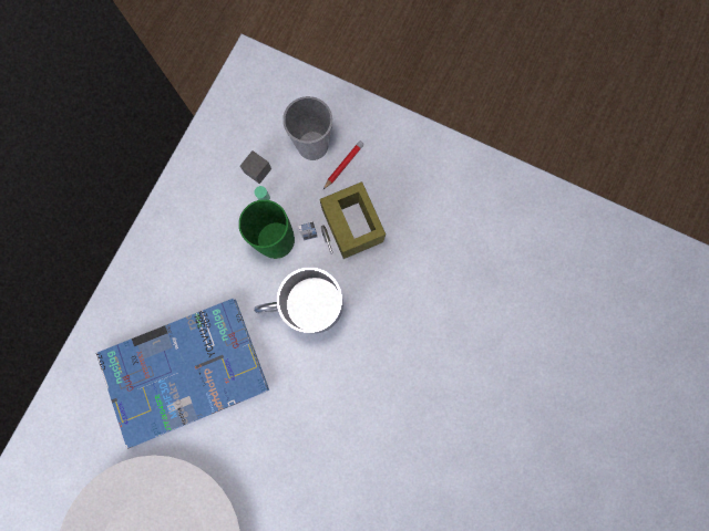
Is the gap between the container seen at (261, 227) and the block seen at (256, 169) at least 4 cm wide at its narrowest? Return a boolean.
true
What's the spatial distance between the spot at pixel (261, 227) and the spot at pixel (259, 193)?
5 cm
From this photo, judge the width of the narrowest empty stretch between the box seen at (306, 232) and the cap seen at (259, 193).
7 cm
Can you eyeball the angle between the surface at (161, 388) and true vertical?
90 deg
